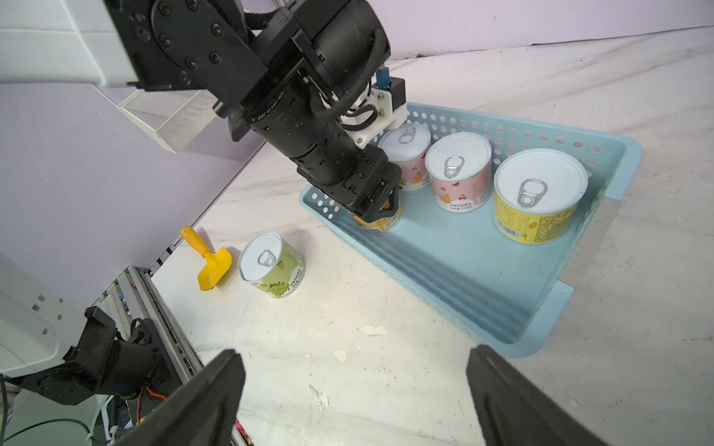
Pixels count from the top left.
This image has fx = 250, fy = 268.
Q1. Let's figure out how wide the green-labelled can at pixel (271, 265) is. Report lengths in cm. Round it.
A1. 9

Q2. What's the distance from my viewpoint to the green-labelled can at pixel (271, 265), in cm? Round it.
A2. 34

